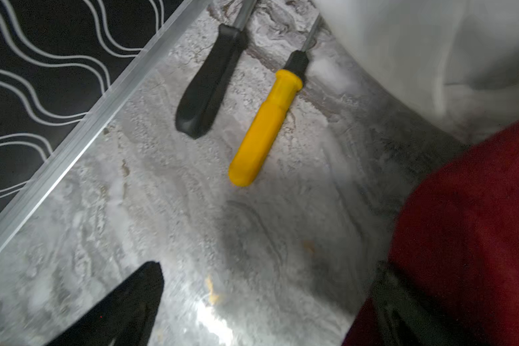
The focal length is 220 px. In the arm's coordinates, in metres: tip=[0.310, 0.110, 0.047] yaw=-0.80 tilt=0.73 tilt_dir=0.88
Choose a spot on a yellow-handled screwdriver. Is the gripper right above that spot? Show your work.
Yellow-handled screwdriver: at (265, 127)
Going straight down, the gripper lands at: (274, 256)
Error right in the picture ≈ -0.004 m
Error up in the picture ≈ 0.072 m
Picture right, in the arm's axes = (cos(yaw), sin(yaw)) = (cos(-0.80), sin(-0.80)) = (0.697, -0.717)
Picture up, in the arm's axes = (-sin(yaw), cos(yaw)) = (0.717, 0.697)
Move = error right · picture right + error up · picture up = -0.004 · (0.697, -0.717) + 0.072 · (0.717, 0.697) = (0.049, 0.053) m
Target = tip + move = (0.310, 0.110) + (0.049, 0.053) = (0.359, 0.163) m
Length of the move = √(0.049² + 0.053²) = 0.072 m
Lined up (within 0.02 m)? 0.072 ≥ 0.02, so no
